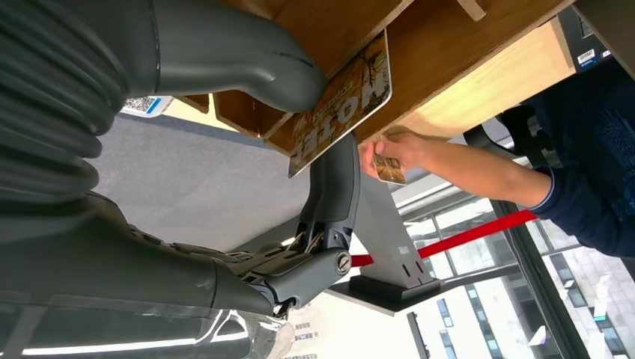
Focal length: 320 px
Can you see whether pixel (x=277, y=141) or the small card at pixel (x=388, y=169) is farther from the camera?
the small card at pixel (x=388, y=169)

How far back from the lens is pixel (x=465, y=207) (feet)?
approx. 13.5 feet

Distance of pixel (x=216, y=194) from the lens (feet)?
approx. 8.4 feet

